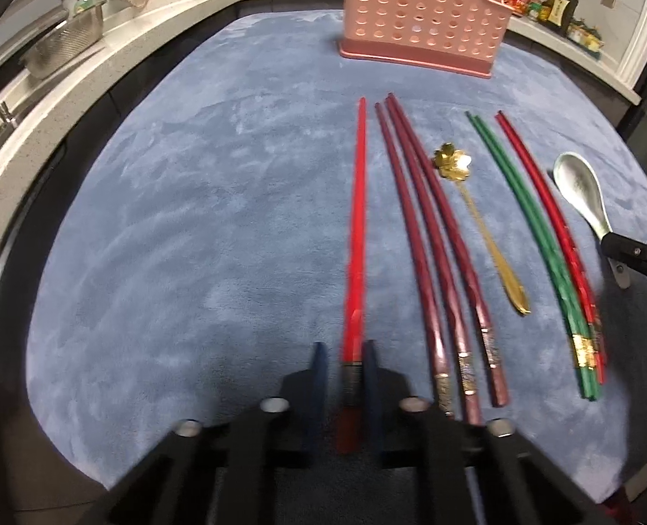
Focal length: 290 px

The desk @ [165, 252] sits six inches from the camera.
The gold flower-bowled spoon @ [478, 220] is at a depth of six inches.
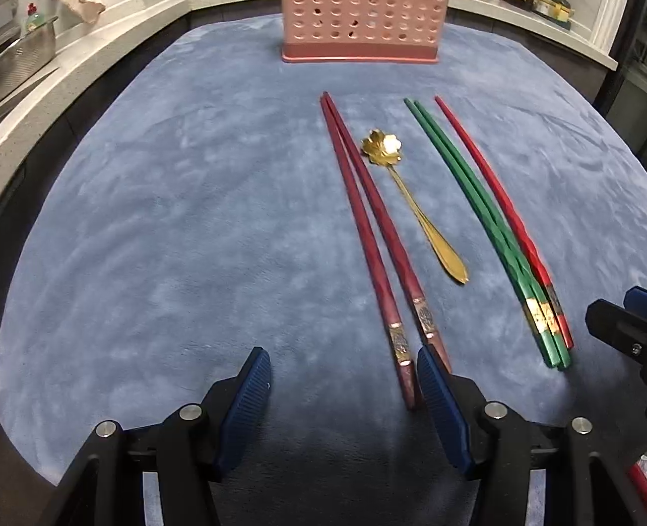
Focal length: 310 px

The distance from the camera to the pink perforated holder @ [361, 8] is nine inches.
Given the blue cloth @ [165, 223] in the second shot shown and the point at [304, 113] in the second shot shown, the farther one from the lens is the point at [304, 113] in the second shot shown.
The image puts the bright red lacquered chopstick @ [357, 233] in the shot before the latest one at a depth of six inches.
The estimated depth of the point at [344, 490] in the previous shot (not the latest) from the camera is four inches.
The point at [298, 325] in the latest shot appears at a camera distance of six inches.
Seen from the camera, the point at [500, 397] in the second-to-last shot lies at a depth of four inches.
